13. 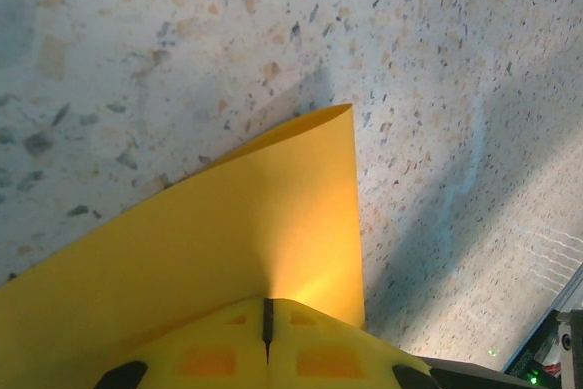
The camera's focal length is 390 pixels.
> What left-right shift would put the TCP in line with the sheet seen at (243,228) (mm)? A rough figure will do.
Something like 5 mm to the left.
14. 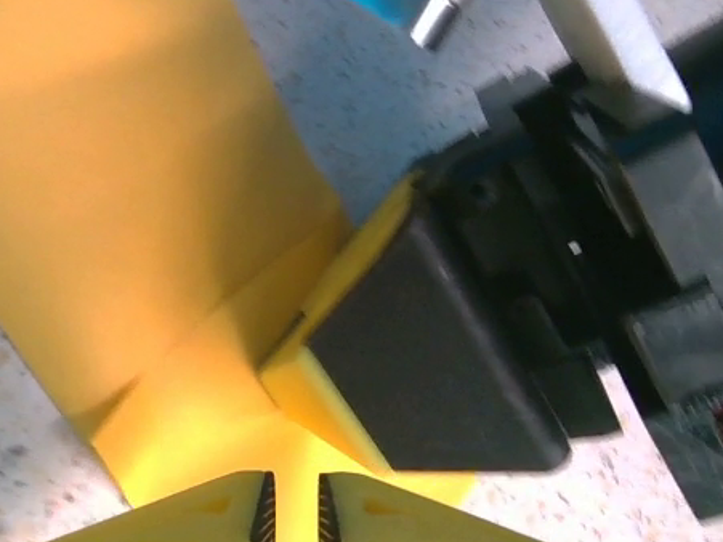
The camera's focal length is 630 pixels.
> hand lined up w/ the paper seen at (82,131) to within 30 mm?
no
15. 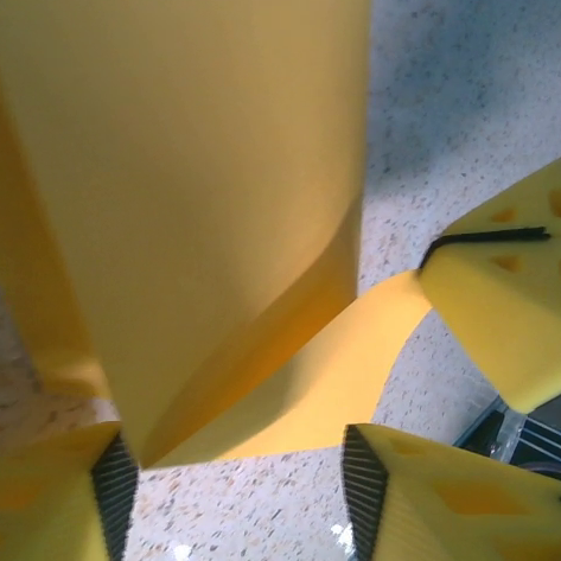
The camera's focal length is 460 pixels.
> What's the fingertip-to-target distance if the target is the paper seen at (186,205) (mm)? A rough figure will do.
That's about 49 mm.
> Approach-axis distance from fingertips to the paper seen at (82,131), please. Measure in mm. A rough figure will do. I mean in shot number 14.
83 mm along the approach axis.
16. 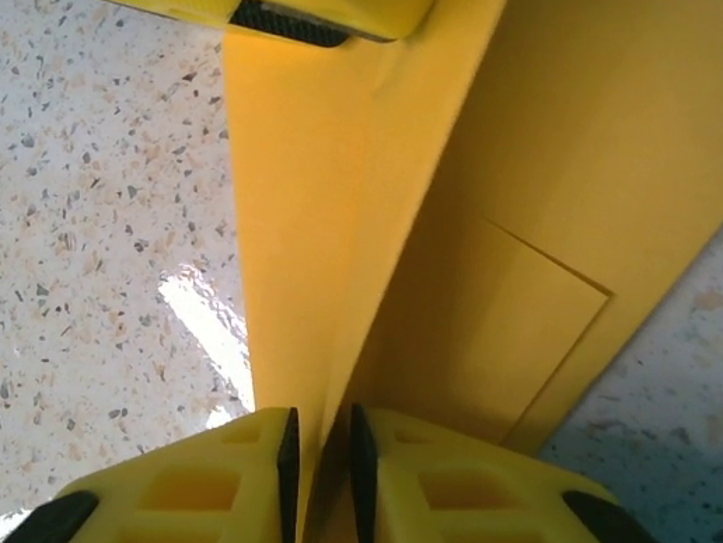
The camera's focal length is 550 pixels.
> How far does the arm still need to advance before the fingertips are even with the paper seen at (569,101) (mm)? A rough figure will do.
It's 20 mm.
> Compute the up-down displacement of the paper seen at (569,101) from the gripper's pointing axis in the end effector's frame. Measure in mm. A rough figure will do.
It's 52 mm up.
